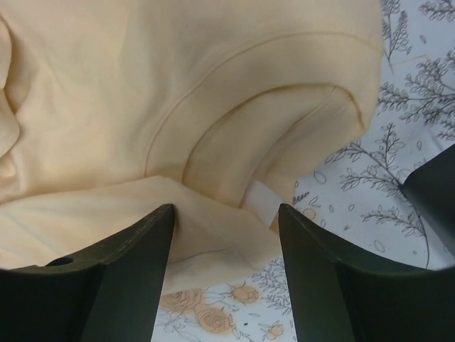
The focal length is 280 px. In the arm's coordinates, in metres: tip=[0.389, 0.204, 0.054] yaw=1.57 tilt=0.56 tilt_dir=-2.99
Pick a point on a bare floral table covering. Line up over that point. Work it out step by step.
Bare floral table covering: at (351, 196)
Where the gripper would land: (229, 193)
Offset right in the image ≈ 0.078 m
Offset up in the image ≈ -0.005 m
Image right, in the arm's axes = (cos(yaw), sin(yaw)) = (cos(1.57), sin(1.57)) = (0.001, 1.000)
Image up, in the arm's axes = (-sin(yaw), cos(yaw)) = (-1.000, 0.001)
Move = offset right · image right + offset up · image up = 0.078 · (0.001, 1.000) + (-0.005) · (-1.000, 0.001) = (0.005, 0.078) m
Target = tip + move = (0.389, 0.204) + (0.005, 0.078) = (0.394, 0.282) m
Distance to move = √(0.005² + 0.078²) = 0.078 m
Lined up already (within 0.02 m)? 0.078 ≥ 0.02, so no
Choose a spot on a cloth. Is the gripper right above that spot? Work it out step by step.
Cloth: at (141, 105)
Where the gripper would land: (229, 193)
Offset right in the image ≈ -0.052 m
Offset up in the image ≈ 0.053 m
Image right, in the arm's axes = (cos(yaw), sin(yaw)) = (cos(1.57), sin(1.57)) = (0.001, 1.000)
Image up, in the arm's axes = (-sin(yaw), cos(yaw)) = (-1.000, 0.001)
Move = offset right · image right + offset up · image up = -0.052 · (0.001, 1.000) + 0.053 · (-1.000, 0.001) = (-0.053, -0.052) m
Target = tip + move = (0.389, 0.204) + (-0.053, -0.052) = (0.336, 0.152) m
Distance to move = √((-0.053)² + (-0.052)²) = 0.074 m
Lined up (within 0.02 m)? 0.074 ≥ 0.02, so no
